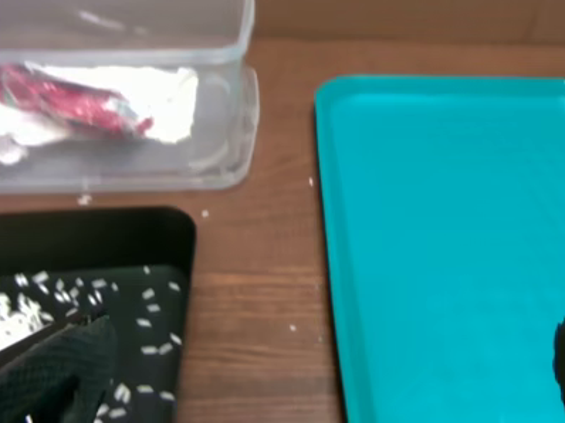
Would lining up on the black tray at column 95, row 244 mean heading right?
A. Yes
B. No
B

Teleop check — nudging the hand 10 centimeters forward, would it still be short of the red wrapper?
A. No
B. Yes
B

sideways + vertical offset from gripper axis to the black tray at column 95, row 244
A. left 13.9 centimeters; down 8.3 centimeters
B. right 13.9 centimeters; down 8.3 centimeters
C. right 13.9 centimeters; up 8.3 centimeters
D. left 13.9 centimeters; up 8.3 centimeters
A

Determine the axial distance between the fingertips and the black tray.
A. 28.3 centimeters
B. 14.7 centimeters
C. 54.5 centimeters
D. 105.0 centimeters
B

